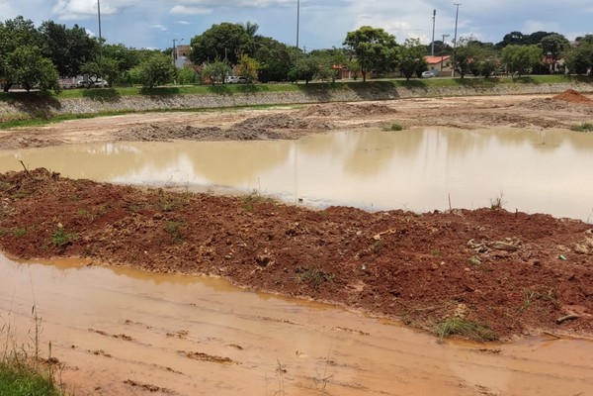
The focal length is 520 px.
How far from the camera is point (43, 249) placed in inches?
455

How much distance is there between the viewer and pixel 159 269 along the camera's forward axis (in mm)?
10484

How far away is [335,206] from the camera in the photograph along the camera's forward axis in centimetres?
1414

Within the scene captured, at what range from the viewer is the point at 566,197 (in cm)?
1568

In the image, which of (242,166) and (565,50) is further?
(565,50)

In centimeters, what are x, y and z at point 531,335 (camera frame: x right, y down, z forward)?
(349, 203, 771)

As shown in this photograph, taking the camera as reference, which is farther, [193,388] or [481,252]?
[481,252]

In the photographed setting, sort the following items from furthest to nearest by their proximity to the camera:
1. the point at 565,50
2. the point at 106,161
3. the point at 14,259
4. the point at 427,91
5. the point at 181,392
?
the point at 565,50 > the point at 427,91 > the point at 106,161 > the point at 14,259 > the point at 181,392

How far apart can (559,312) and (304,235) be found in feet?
16.6

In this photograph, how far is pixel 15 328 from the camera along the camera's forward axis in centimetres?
805

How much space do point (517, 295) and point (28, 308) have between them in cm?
823

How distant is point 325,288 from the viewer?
30.4ft

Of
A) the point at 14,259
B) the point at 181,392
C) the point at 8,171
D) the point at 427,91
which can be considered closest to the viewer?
the point at 181,392

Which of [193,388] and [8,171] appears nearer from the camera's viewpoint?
[193,388]

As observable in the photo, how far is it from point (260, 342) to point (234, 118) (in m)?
33.4

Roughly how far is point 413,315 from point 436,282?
34.3 inches

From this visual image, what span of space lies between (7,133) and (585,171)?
30.8m

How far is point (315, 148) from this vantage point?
85.7ft

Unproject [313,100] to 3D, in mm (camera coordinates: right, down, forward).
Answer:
(1871, -10531, 56125)

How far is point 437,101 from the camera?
56062 mm

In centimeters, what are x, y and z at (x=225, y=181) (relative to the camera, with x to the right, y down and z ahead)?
(-255, -59, 1873)

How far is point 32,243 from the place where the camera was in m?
11.8

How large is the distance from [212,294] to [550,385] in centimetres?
556
